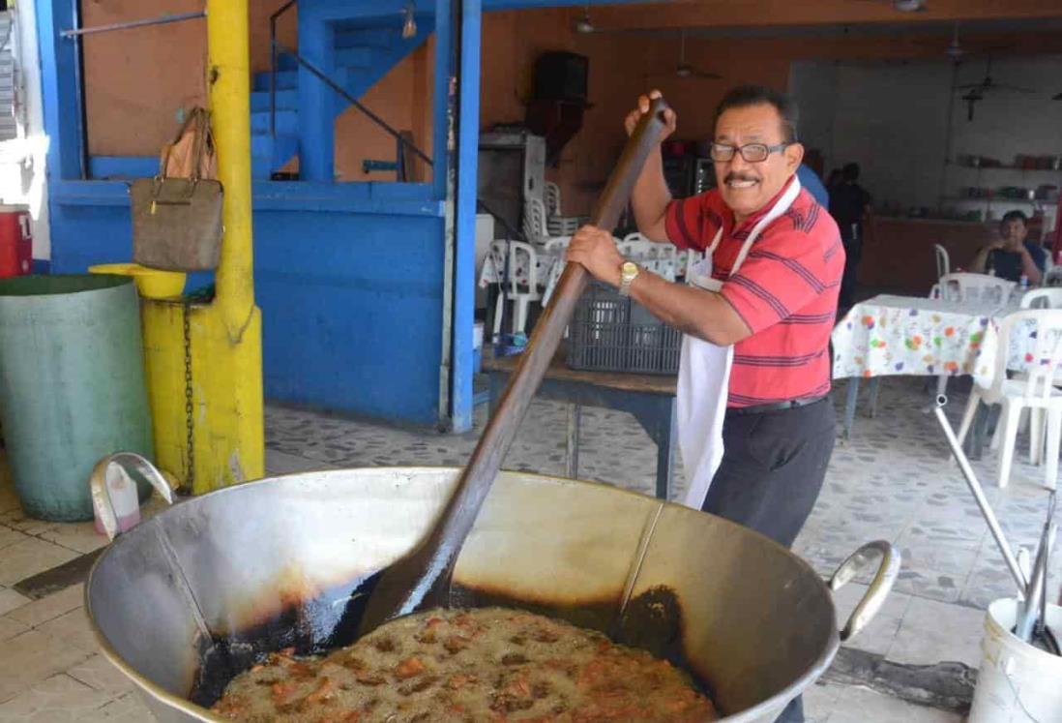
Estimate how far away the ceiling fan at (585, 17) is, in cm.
937.1
